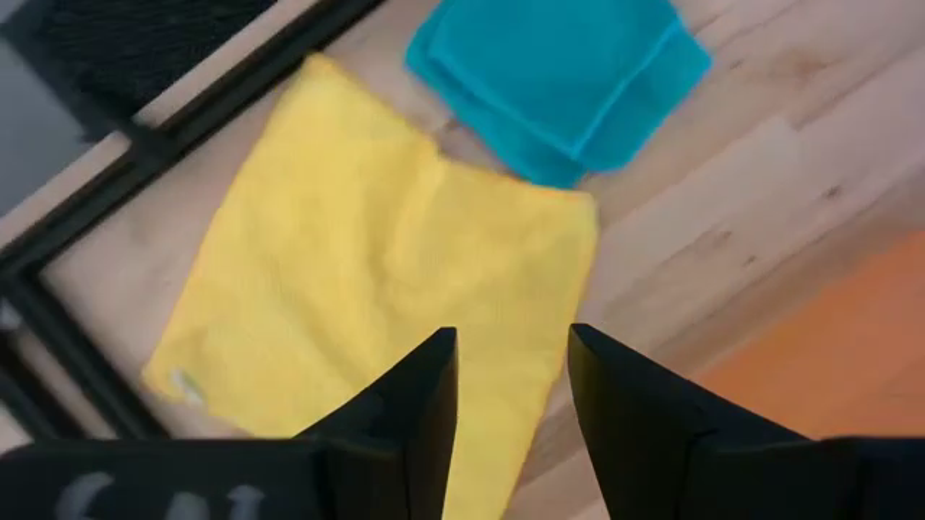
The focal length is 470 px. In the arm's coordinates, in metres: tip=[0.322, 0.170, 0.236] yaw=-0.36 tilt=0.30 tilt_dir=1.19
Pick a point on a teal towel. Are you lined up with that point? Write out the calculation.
Teal towel: pixel (557, 72)
Spot straight below the gripper: (480, 275)
Offset right in the image ≈ 0.052 m
Offset up in the image ≈ 0.140 m
Image right, in the arm's axes = (cos(yaw), sin(yaw)) = (cos(-0.36), sin(-0.36)) = (0.936, -0.352)
Image up, in the arm's axes = (-sin(yaw), cos(yaw)) = (0.352, 0.936)
Move = offset right * image right + offset up * image up = 0.052 * (0.936, -0.352) + 0.140 * (0.352, 0.936) = (0.098, 0.113) m
New position = tip + move = (0.322, 0.170) + (0.098, 0.113) = (0.420, 0.283) m
Length of the move = sqrt(0.098^2 + 0.113^2) = 0.150 m
Lined up (within 0.02 m)? 0.150 >= 0.02, so no
